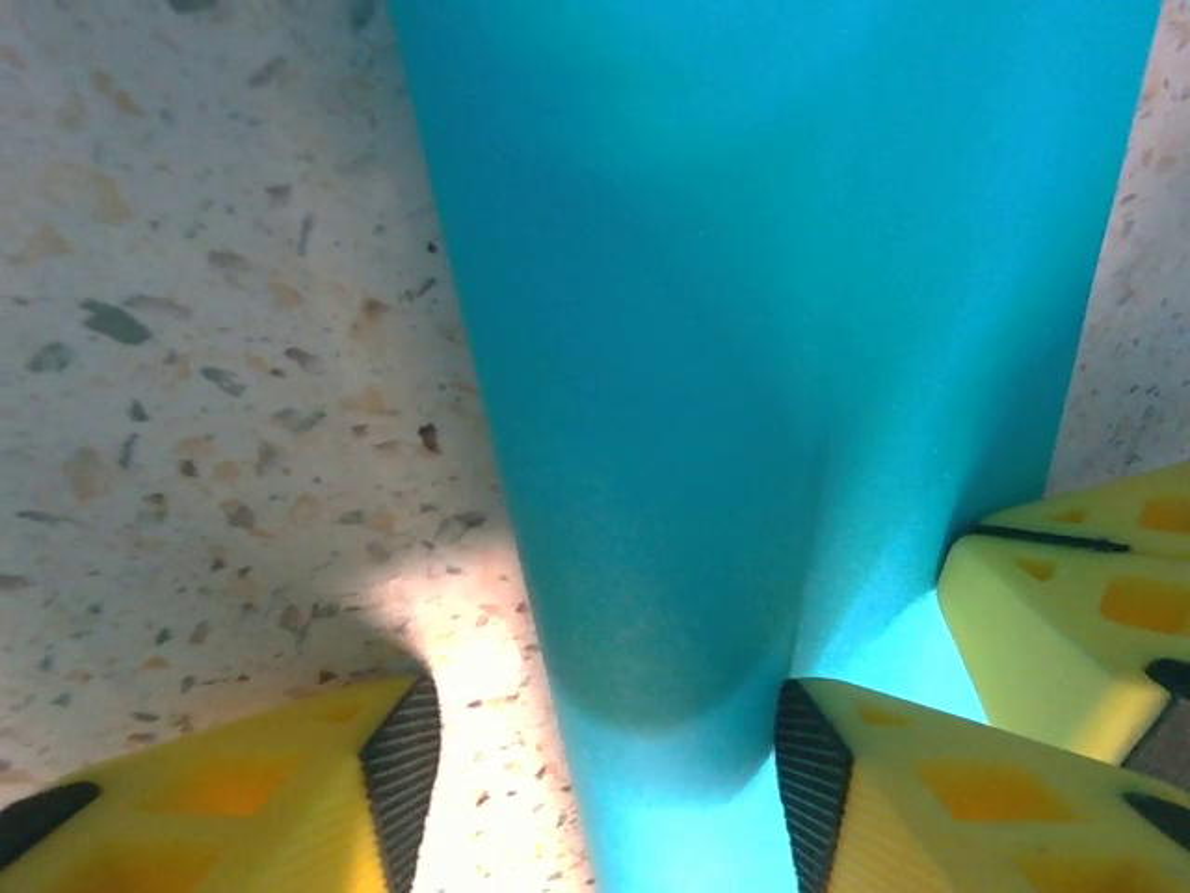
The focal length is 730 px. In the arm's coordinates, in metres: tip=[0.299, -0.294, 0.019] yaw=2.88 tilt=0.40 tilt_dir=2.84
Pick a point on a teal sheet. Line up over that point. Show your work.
Teal sheet: at (774, 242)
Spot straight below the gripper: (587, 678)
Gap right in the picture ≈ 0.022 m
Gap up in the picture ≈ 0.057 m
Picture right, in the arm's axes = (cos(yaw), sin(yaw)) = (cos(2.88), sin(2.88)) = (-0.966, 0.259)
Picture up, in the arm's axes = (-sin(yaw), cos(yaw)) = (-0.259, -0.966)
Move = gap right × picture right + gap up × picture up = 0.022 × (-0.966, 0.259) + 0.057 × (-0.259, -0.966) = (-0.036, -0.049) m
Target = tip + move = (0.299, -0.294) + (-0.036, -0.049) = (0.263, -0.343) m
Length of the move = √((-0.036)² + (-0.049)²) = 0.061 m
Lined up already (within 0.02 m)? 0.061 ≥ 0.02, so no
